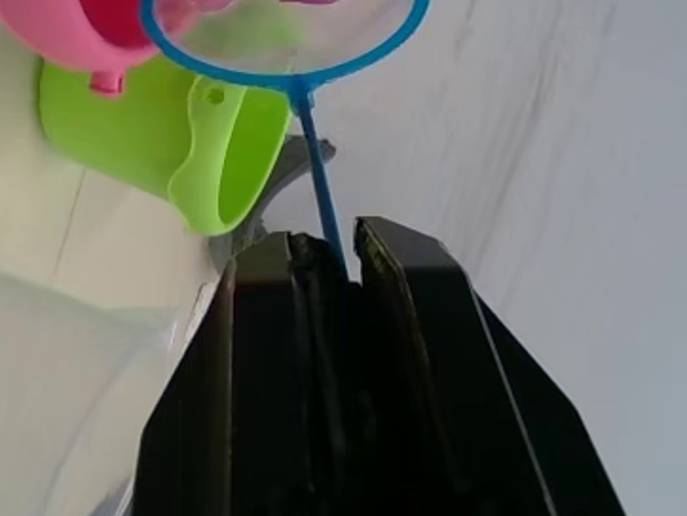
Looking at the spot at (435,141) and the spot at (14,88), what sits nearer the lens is the spot at (14,88).
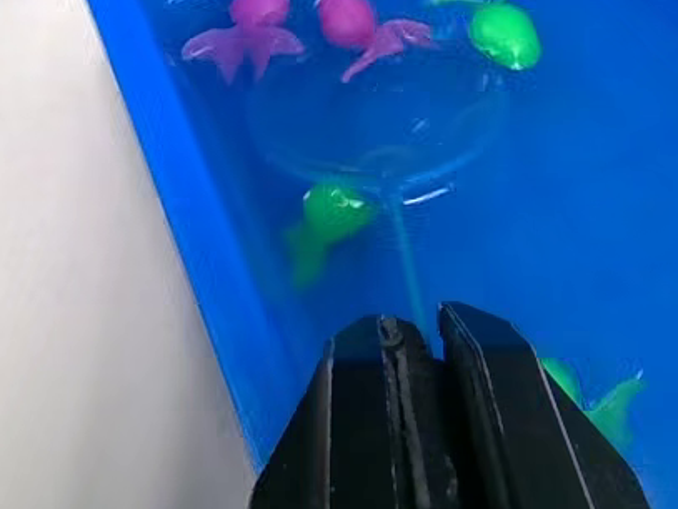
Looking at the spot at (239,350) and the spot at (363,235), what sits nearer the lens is the spot at (239,350).
